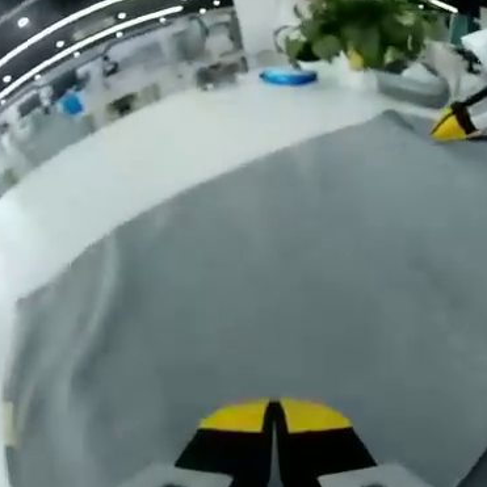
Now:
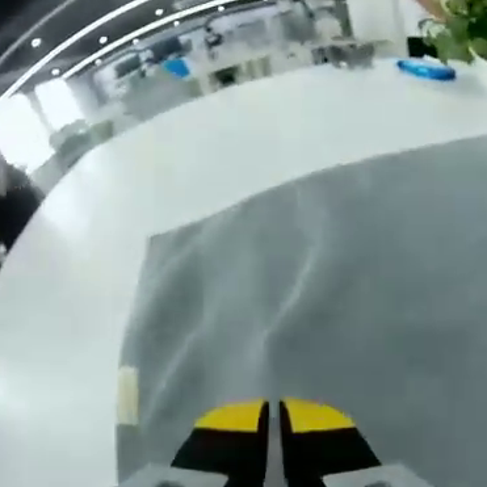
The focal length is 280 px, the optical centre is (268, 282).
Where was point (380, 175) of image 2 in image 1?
[181, 205]
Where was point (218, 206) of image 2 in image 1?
[60, 261]
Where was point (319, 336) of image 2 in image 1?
[101, 363]
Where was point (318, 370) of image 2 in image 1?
[99, 389]
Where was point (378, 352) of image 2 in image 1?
[137, 371]
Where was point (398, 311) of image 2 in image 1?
[156, 335]
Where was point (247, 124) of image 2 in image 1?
[103, 169]
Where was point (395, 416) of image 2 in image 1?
[147, 423]
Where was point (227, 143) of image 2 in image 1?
[82, 194]
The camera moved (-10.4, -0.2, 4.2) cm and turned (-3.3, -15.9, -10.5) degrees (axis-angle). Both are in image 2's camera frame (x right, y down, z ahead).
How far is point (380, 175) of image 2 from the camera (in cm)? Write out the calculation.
In image 1: (181, 205)
Lens distortion: too large to triangulate
Estimated depth ≈ 24.1 cm
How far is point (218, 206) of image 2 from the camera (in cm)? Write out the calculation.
In image 1: (60, 261)
Lens distortion: too large to triangulate
Estimated depth ≈ 27.2 cm
